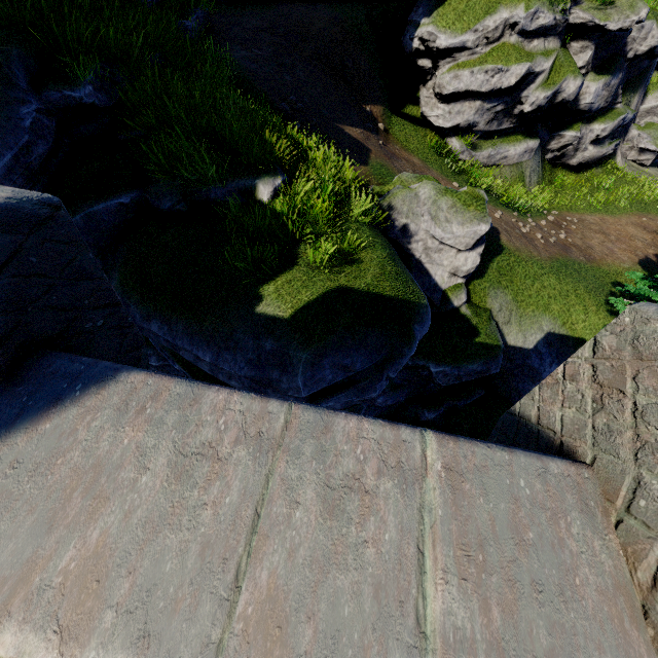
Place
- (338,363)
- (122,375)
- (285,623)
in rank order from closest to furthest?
(285,623) → (122,375) → (338,363)

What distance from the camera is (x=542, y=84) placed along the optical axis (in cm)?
1376

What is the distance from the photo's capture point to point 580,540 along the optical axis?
4.04 feet

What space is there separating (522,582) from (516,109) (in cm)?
1851

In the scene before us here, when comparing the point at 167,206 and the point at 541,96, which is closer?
the point at 167,206

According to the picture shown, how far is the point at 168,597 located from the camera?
1.04 metres

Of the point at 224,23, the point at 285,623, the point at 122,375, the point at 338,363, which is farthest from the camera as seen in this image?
the point at 224,23

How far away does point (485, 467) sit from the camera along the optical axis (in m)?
1.38

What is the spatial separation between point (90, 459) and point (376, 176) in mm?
11883

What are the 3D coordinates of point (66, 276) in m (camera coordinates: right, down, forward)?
(-1.33, -0.27, 1.66)

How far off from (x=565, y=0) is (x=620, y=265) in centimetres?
1083

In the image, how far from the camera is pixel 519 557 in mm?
1180

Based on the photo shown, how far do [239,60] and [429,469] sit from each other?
13220 millimetres

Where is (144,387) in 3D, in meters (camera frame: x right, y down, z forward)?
(-0.83, 0.26, 1.49)

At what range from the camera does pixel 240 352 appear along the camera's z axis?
18.7 feet

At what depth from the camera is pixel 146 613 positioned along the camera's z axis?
1013 mm

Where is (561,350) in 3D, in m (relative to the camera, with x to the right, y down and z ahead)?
(8.57, 0.78, 12.10)

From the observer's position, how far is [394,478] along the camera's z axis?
132 cm

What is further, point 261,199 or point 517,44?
point 517,44

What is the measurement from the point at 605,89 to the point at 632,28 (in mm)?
2781

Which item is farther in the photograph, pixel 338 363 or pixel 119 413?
pixel 338 363

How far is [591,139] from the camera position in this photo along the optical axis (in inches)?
698

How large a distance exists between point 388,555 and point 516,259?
13.3m
